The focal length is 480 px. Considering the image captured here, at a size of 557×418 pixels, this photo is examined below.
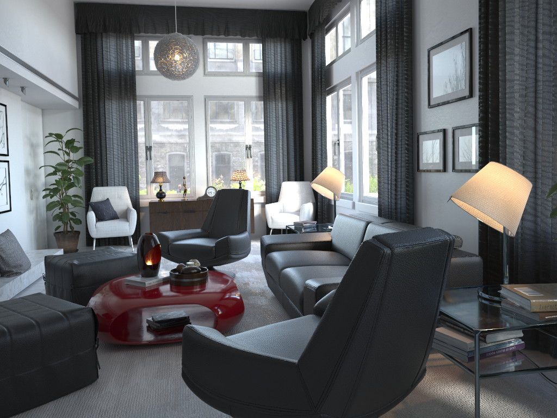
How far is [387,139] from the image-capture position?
442cm

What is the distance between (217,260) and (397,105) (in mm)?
2052

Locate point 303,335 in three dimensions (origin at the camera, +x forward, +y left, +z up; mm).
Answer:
(1860, -96, -563)

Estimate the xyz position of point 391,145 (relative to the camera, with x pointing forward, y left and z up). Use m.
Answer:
(4.26, -1.00, 0.39)

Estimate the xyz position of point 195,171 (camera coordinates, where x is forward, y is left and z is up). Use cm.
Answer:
(695, 120, 26)

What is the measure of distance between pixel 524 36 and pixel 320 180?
2319 millimetres

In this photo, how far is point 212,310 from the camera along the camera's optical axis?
2.75 m

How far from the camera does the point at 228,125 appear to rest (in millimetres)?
7034

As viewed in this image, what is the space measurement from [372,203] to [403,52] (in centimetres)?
170

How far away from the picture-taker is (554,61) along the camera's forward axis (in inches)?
93.8

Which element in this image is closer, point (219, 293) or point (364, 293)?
point (364, 293)

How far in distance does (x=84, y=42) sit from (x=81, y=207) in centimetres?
225

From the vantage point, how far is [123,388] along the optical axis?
88.5 inches

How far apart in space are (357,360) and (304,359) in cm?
16

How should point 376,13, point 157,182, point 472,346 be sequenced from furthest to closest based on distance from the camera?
point 157,182 > point 376,13 > point 472,346

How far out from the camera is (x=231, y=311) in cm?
282

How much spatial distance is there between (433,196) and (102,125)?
4633mm

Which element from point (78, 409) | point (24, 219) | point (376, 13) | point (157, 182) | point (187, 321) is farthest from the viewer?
point (157, 182)

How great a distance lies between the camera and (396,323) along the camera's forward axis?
1.41 metres

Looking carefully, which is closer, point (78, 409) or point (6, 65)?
point (78, 409)

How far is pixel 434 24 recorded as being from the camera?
3.72 metres

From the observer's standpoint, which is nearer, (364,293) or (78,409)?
(364,293)

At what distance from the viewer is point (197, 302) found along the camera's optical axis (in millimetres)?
2752
